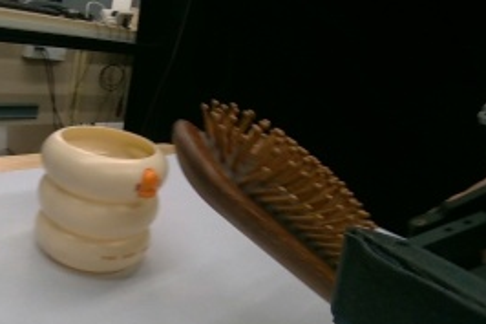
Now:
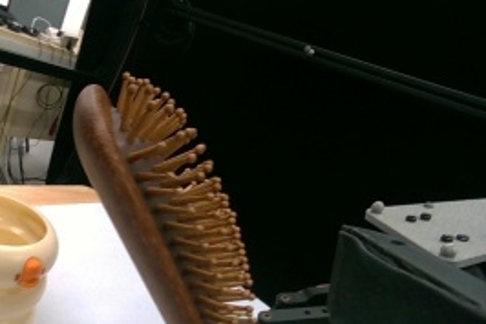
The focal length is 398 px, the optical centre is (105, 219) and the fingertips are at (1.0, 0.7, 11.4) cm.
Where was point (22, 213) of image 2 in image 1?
[128, 141]
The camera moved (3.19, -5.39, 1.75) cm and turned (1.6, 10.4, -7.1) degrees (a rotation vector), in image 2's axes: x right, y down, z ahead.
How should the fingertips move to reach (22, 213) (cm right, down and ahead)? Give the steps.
Same point in image 1: (128, 141)
Lens distortion: small
Without the rotation = (128, 141) rotated by (-1.6, -10.4, 7.1) degrees = (65, 151)
Shift in y = 151 - 213 = -62 px
Pixels from centre = 151 - 219 = -68 px
Depth = (focal length * move down - pixels from centre * move ahead) / shift = (398 * (-5.39) - (-68) * 1.75) / (-62) = (-2145.22 - (-119)) / (-62) = -2026.22 / (-62) = 32.7 cm
Right of the camera = (x - centre x) * depth / focal length = (22 - 105) * 32.7 / 398 = -6.8 cm
Down from the camera = (y - centre y) * depth / focal length = (213 - 219) * 32.7 / 398 = -0.5 cm
From the fingertips = (right, down, depth) - fingertips = (-6.8, -0.5, 32.7) - (1.0, 0.7, 11.4) = (-7.8, -1.2, 21.3) cm
Between the fingers? no
